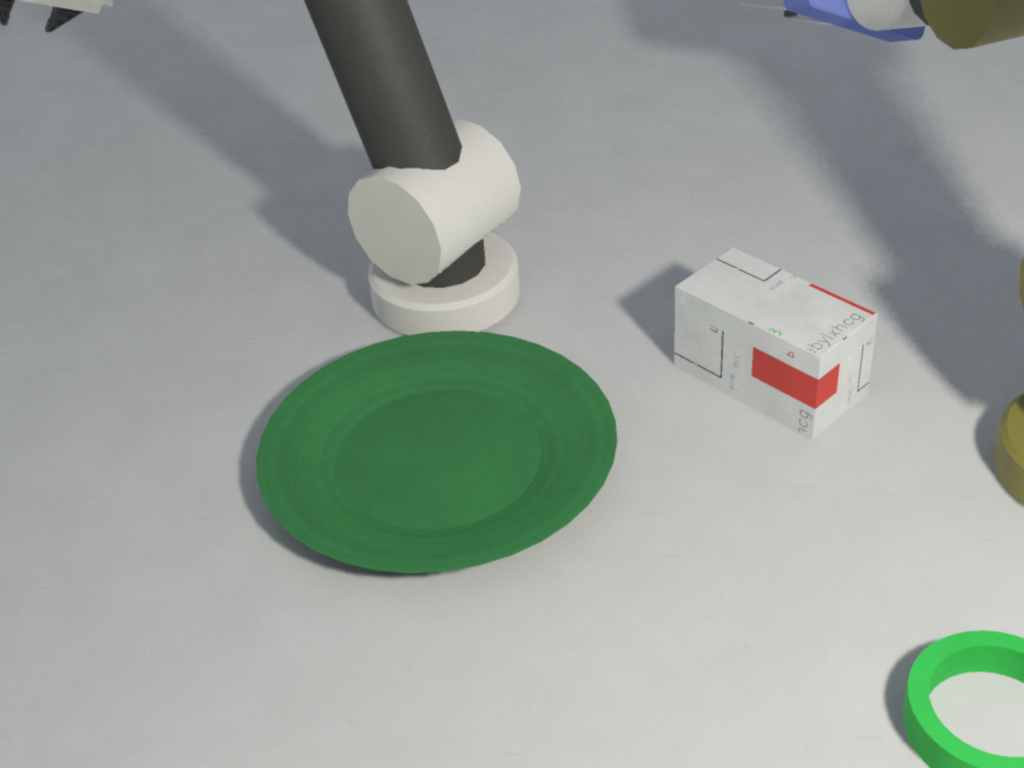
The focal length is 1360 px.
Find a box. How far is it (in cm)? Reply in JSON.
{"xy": [774, 341], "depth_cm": 94.2}
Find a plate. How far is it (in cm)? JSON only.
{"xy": [436, 451], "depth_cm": 97.5}
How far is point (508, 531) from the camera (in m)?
0.90
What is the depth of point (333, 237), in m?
1.21
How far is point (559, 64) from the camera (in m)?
1.45
